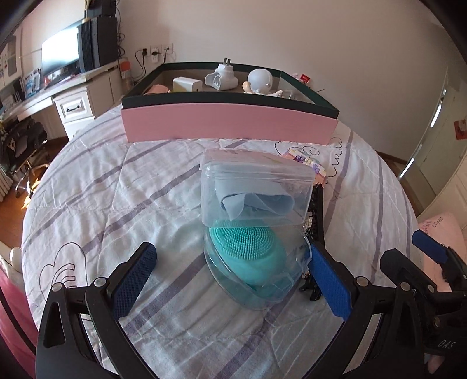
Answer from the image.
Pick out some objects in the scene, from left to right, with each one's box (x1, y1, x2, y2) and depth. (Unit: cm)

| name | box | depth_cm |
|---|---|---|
| pink box | [121, 62, 339, 145] | 19.8 |
| white charger | [173, 77, 203, 92] | 24.9 |
| clear plastic container | [200, 149, 316, 228] | 8.8 |
| clear plastic container | [204, 226, 311, 310] | 9.2 |
| teal silicone face brush | [209, 227, 287, 286] | 9.3 |
| light blue cloth | [215, 176, 295, 220] | 9.1 |

